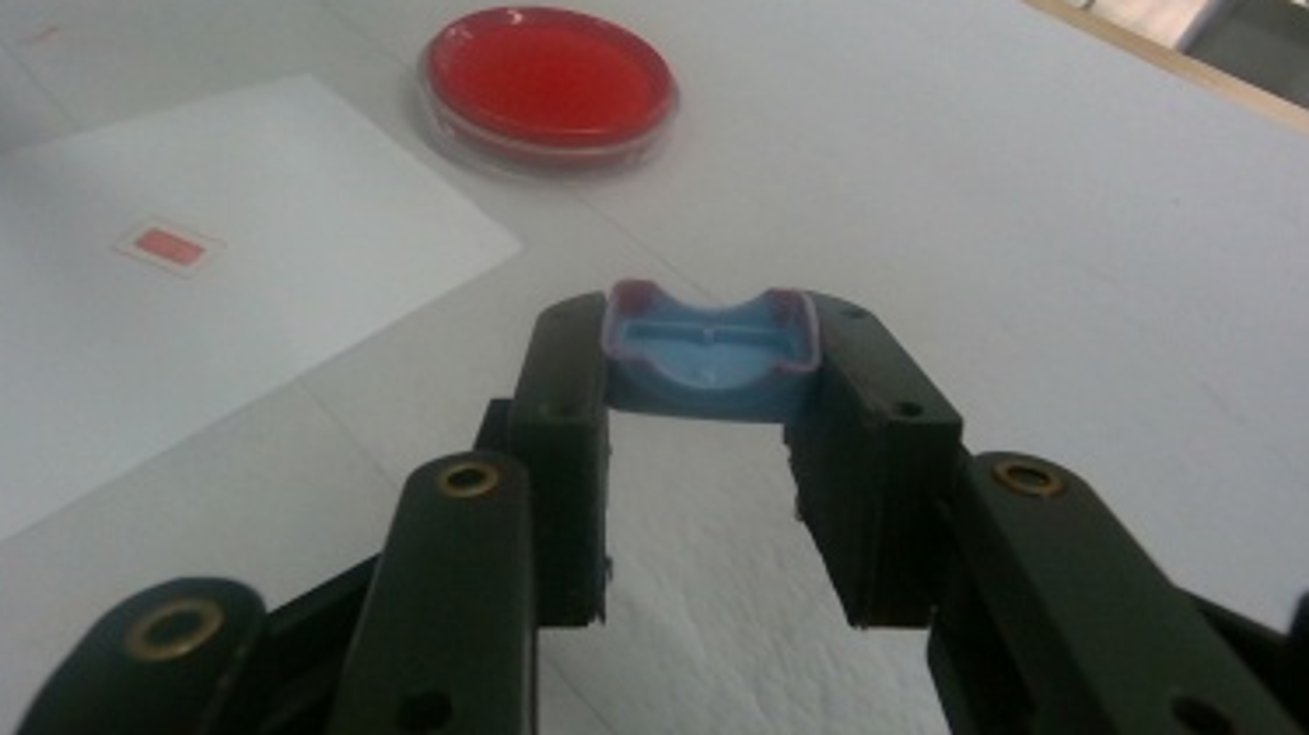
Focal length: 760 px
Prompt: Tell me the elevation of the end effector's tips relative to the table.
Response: 5 cm

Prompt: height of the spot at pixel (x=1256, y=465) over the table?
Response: 0 cm

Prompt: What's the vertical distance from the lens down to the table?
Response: 14 cm

